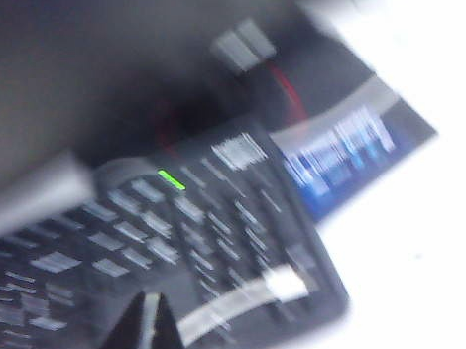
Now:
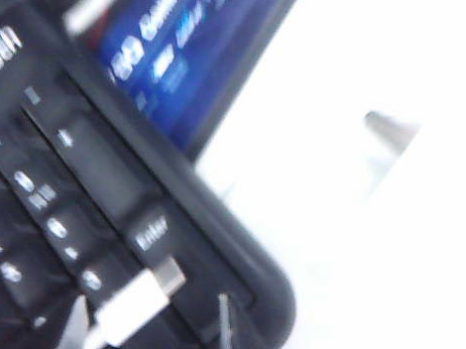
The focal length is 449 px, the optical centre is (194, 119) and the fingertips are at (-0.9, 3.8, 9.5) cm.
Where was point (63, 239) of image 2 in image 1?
[264, 251]
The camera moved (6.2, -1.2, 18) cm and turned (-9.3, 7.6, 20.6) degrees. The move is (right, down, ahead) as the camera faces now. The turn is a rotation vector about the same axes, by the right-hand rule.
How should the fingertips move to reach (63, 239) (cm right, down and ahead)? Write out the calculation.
Match in image 1: (264, 251)
Lens distortion: small
With the camera's turn undone = (264, 251) rotated by (9.3, -7.6, -20.6) degrees = (231, 154)
Parallax in x = 231 - 63 = 168 px
Pixels from centre = 231 - 194 = 37 px
Depth = (focal length * move right - pixels from centre * move ahead) / parallax = (449 * 6.2 - 37 * 18) / 168 = (2783.8 - 666) / 168 = 2117.8 / 168 = 12.6 cm
Right of the camera = (x - centre x) * depth / focal length = (63 - 194) * 12.6 / 449 = -3.7 cm
Down from the camera = (y - centre y) * depth / focal length = (239 - 119) * 12.6 / 449 = 3.4 cm
From the fingertips = (right, down, depth) - fingertips = (-3.7, 3.4, 12.6) - (-0.9, 3.8, 9.5) = (-2.8, -0.4, 3.1) cm
Between the fingers? no
